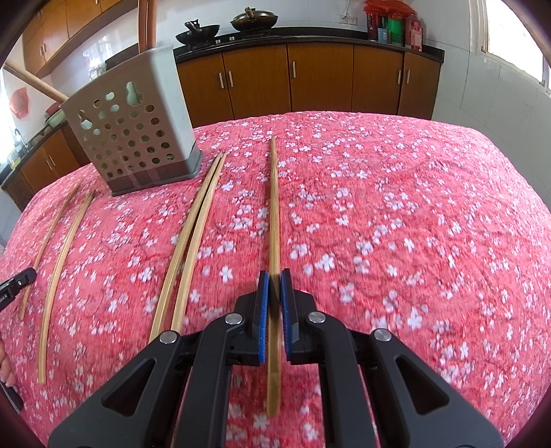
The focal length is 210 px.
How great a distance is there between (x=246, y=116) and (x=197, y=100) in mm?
343

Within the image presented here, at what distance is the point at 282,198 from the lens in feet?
0.58

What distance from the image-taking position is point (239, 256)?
14.4 centimetres

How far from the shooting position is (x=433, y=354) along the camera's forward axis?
3.19 inches

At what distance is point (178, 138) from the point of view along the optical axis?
179mm

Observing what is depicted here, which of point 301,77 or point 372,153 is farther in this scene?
point 301,77

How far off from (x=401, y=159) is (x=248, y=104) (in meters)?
1.23

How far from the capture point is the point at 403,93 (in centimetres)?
109.4

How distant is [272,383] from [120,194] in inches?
10.14

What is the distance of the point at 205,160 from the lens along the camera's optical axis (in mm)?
233

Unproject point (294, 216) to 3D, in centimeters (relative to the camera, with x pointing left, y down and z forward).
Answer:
(-1.5, -0.6, 16.3)

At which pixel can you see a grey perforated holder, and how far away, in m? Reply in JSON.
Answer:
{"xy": [137, 127], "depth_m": 0.156}

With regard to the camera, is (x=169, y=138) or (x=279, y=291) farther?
(x=169, y=138)

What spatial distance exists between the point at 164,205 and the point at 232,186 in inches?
2.74

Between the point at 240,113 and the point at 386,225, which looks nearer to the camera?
the point at 386,225

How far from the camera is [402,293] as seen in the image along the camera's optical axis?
4.33 inches

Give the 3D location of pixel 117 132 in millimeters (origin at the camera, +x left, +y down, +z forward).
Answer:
(157, -91, 154)

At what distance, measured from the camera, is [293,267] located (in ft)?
0.44
